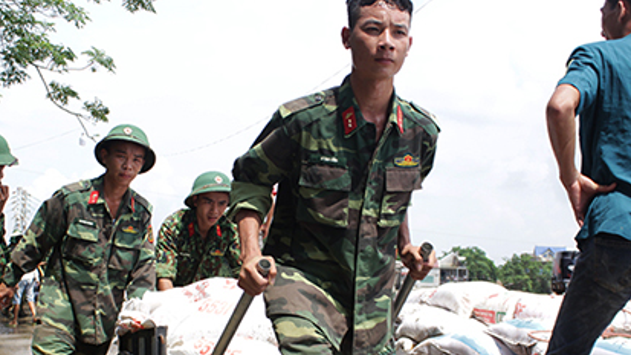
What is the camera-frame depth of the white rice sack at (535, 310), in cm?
457.0
